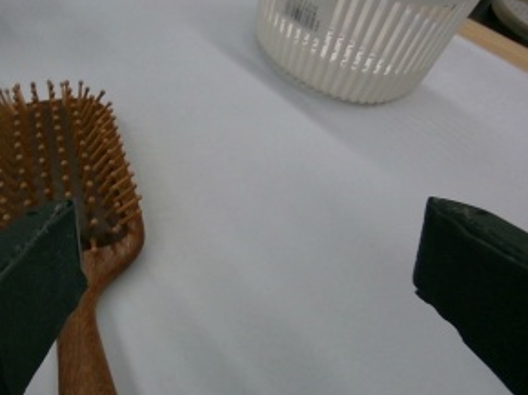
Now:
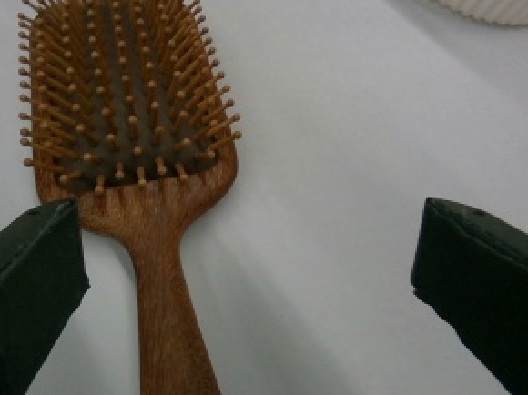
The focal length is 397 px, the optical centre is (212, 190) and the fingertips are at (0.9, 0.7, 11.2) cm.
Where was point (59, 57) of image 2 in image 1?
out of view
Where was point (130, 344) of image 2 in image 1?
out of view
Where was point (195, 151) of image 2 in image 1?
[106, 227]
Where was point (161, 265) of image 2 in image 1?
[77, 323]
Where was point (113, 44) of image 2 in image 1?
[36, 146]
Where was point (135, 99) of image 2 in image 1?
[54, 190]
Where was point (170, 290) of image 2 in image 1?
[84, 344]
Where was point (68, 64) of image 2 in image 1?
out of view
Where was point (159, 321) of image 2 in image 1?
[74, 371]
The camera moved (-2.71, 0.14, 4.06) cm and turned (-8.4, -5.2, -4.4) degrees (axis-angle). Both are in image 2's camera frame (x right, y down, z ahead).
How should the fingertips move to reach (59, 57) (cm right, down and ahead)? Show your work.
Match in image 1: out of view, so can't triangulate
Depth ≈ 17.6 cm
Right of the camera = (x − centre x) × depth / focal length = (59 − 212) × 17.6 / 397 = -6.8 cm
Down from the camera = (y − centre y) × depth / focal length = (57 − 190) × 17.6 / 397 = -5.9 cm
From the fingertips = (right, down, depth) − fingertips = (-6.8, -5.9, 17.6) − (0.9, 0.7, 11.2) = (-7.7, -6.6, 6.4) cm
If I closed now, would that point be between the fingertips? no
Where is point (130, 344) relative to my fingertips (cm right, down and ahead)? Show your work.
Match in image 1: out of view, so can't triangulate
Depth ≈ 14.2 cm
Right of the camera = (x − centre x) × depth / focal length = (130 − 212) × 14.2 / 397 = -2.9 cm
Down from the camera = (y − centre y) × depth / focal length = (344 − 190) × 14.2 / 397 = 5.5 cm
From the fingertips = (right, down, depth) − fingertips = (-2.9, 5.5, 14.2) − (0.9, 0.7, 11.2) = (-3.8, 4.8, 3.0) cm
If I closed now, would that point be between the fingertips? no
